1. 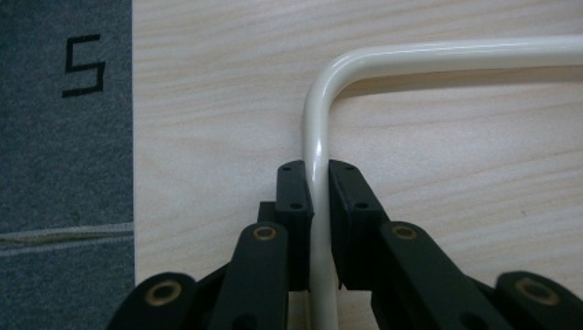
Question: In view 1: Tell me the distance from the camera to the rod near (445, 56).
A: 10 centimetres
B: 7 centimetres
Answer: A

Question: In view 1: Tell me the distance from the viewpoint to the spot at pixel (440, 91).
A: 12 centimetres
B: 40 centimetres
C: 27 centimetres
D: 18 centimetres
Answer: A

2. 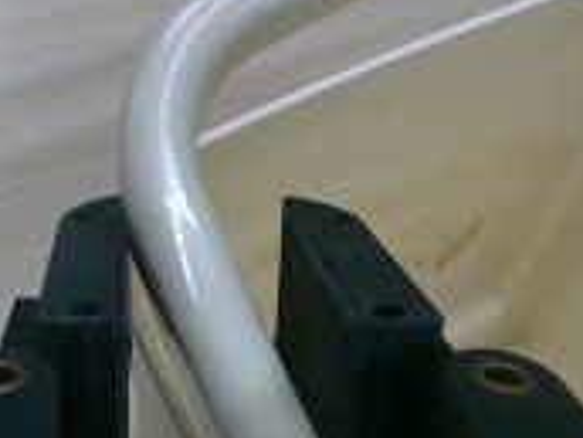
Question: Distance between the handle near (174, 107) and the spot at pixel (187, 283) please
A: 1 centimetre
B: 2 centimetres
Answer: B

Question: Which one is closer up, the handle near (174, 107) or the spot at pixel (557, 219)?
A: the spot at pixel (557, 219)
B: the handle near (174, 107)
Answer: B

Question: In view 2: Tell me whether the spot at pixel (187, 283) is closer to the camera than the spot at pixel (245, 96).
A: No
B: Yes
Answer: B

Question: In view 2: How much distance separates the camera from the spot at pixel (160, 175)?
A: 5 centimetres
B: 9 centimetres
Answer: B

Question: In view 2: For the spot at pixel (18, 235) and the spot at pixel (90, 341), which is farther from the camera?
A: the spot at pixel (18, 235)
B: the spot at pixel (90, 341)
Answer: A

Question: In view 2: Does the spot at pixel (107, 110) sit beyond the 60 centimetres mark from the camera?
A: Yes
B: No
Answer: B

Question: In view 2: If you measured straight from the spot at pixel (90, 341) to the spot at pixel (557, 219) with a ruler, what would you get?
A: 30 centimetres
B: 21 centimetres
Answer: B

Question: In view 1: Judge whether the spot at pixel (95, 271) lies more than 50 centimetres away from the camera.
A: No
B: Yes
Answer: B

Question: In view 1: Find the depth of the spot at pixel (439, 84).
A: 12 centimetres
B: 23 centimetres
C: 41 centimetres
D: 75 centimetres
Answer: A

